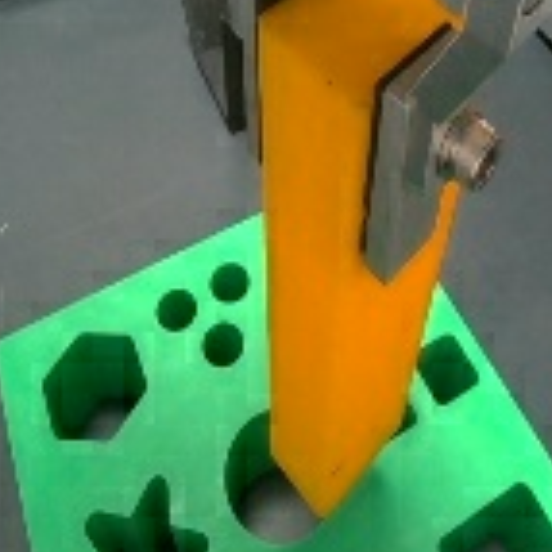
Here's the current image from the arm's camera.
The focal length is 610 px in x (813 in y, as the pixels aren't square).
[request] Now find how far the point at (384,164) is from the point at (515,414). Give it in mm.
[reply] Just about 215 mm.
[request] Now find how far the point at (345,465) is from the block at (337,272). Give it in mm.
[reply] Just about 89 mm.
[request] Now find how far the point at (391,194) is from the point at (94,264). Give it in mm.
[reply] Just about 329 mm.
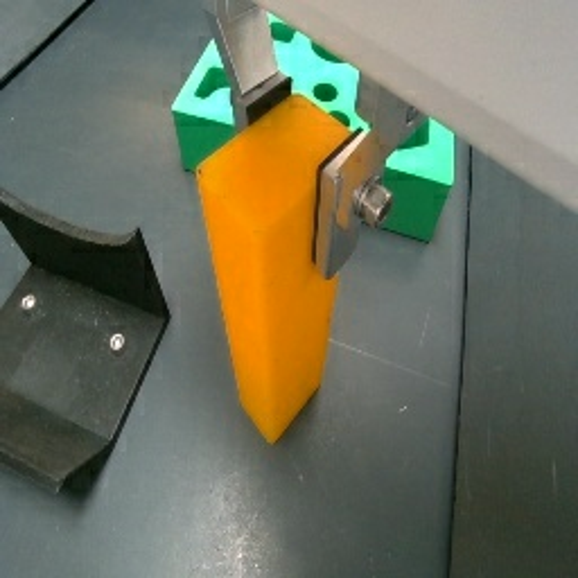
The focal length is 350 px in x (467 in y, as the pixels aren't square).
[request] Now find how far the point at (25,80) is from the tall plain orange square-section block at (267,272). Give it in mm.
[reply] Just about 425 mm.
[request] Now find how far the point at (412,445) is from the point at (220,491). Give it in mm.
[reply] Just about 124 mm.
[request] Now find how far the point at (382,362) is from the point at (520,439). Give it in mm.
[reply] Just about 87 mm.
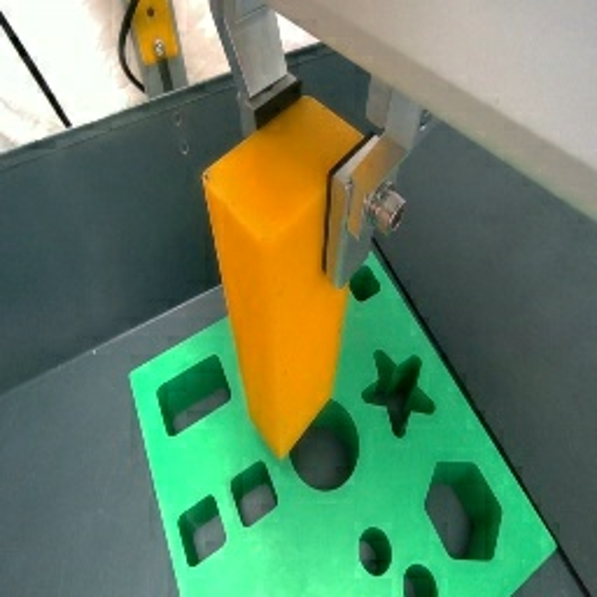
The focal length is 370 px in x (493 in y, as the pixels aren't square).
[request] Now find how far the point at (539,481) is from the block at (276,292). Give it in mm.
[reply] Just about 282 mm.
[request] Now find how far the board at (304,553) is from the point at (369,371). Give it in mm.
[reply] Just about 113 mm.
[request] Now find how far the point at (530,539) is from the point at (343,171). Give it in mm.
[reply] Just about 244 mm.
